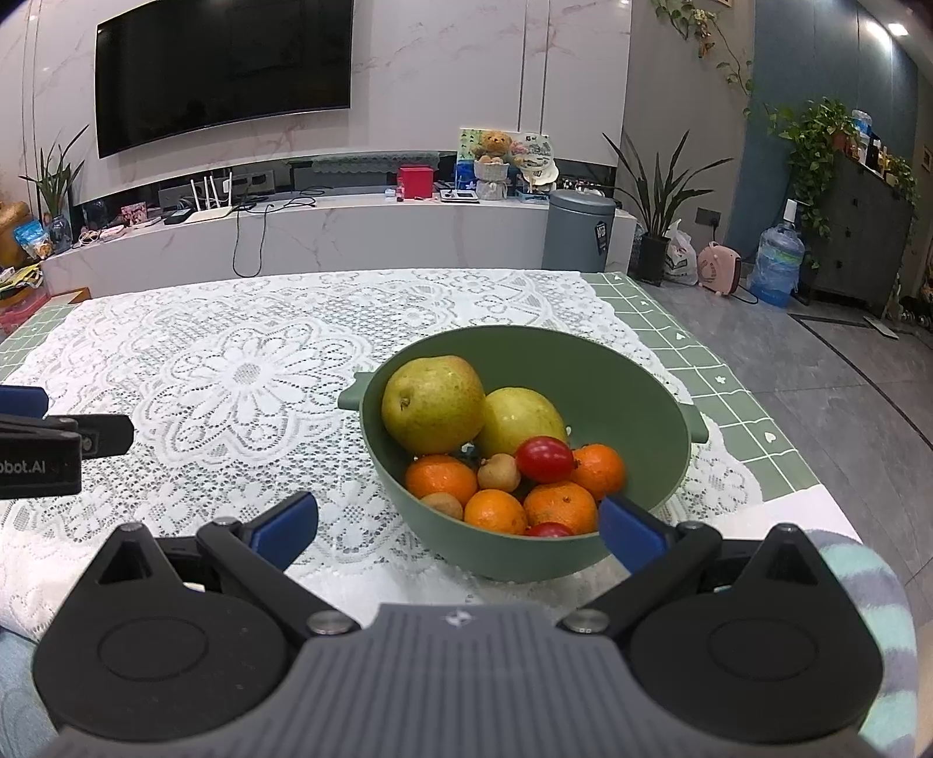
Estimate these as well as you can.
grip width for the red tomato near (542, 459)	3.4 centimeters
the green bowl/the red tomato near (542, 459) farther from lens	The green bowl
range to the grey bin	146.3 centimeters
